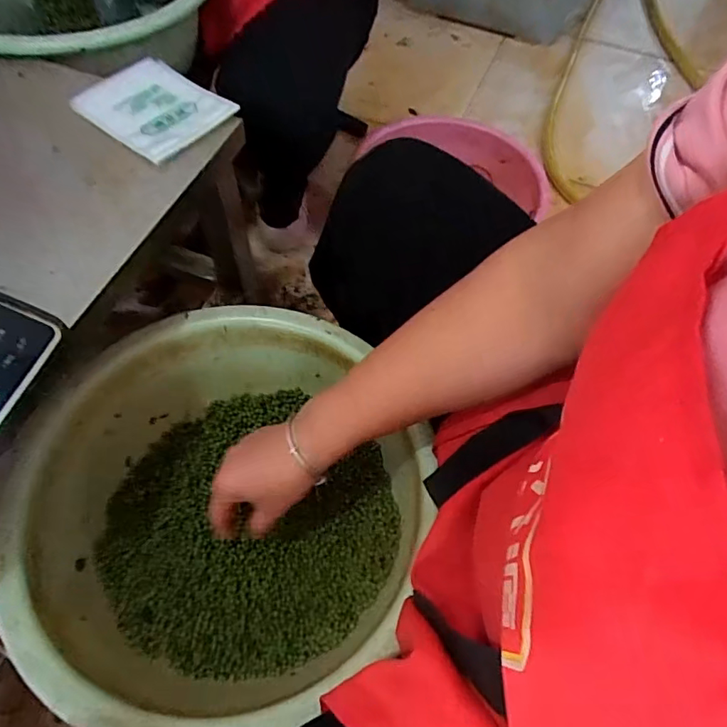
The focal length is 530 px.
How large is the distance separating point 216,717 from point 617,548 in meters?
0.35

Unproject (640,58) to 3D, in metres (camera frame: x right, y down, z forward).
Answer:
(0.804, -0.885, 1.536)

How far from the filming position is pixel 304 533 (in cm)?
54.6

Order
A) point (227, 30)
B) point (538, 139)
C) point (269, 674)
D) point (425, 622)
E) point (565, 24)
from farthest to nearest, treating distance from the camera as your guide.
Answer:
point (565, 24)
point (538, 139)
point (227, 30)
point (269, 674)
point (425, 622)

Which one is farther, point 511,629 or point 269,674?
point 269,674

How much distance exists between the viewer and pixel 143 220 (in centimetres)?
47.6

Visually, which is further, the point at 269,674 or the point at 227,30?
the point at 227,30

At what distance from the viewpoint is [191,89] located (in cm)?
55.5

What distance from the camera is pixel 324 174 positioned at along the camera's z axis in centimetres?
120.1

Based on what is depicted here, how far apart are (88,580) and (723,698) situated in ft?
1.76

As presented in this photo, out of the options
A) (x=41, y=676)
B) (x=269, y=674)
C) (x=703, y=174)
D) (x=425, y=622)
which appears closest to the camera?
(x=703, y=174)

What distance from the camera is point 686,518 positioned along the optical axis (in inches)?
6.17

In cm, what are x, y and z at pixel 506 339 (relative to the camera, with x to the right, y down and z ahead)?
(9.5, -1.6, 34.9)

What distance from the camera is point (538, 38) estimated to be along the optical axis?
155.6 cm

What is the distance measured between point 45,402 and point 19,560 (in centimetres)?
13.5

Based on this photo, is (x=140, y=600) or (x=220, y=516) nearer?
(x=220, y=516)

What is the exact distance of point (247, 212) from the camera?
3.593ft

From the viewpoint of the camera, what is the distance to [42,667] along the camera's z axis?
0.39 metres

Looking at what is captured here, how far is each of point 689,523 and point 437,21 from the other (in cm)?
166.9

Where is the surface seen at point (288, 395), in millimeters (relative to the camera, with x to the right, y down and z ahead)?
(-89, 38, 629)

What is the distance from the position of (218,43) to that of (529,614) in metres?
0.90

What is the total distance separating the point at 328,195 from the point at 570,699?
1.20 metres

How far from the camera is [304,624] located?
1.642ft
